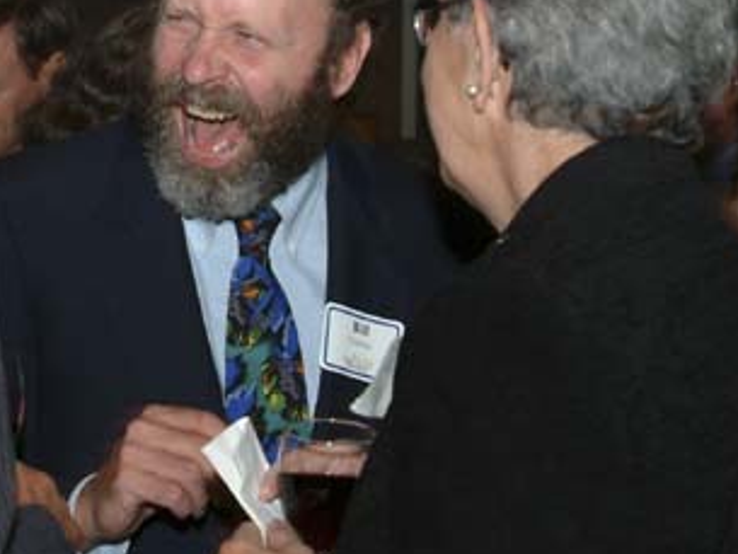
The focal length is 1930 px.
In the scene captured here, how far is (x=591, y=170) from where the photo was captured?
5.25 feet

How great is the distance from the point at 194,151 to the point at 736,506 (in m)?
1.19

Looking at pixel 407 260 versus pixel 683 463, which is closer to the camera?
pixel 683 463

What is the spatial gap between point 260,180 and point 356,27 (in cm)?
36

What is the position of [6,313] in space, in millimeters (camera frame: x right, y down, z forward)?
(-473, 48, 2495)

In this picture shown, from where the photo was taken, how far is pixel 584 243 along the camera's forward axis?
5.05ft

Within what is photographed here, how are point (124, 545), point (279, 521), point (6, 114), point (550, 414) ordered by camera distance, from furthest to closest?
point (6, 114) > point (124, 545) > point (279, 521) > point (550, 414)

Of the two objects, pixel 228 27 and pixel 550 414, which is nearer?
pixel 550 414

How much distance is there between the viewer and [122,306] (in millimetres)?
2497

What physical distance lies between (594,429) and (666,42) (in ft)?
1.21

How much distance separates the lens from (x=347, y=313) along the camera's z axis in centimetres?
248

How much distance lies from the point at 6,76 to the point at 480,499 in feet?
8.73

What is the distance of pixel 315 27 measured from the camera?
2697 mm

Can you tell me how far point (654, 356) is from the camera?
150cm

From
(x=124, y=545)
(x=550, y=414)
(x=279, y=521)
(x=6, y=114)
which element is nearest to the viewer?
(x=550, y=414)

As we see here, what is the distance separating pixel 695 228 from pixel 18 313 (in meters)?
1.16

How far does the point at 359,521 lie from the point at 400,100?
343 inches

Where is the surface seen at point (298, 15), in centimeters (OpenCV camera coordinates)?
(-10, -36, 267)

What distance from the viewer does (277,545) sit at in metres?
1.95

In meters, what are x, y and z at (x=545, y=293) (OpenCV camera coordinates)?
(0.13, 0.01, 1.49)

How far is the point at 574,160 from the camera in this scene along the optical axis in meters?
1.62

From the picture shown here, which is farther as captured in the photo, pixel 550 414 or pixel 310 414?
pixel 310 414

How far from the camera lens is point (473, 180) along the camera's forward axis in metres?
1.74
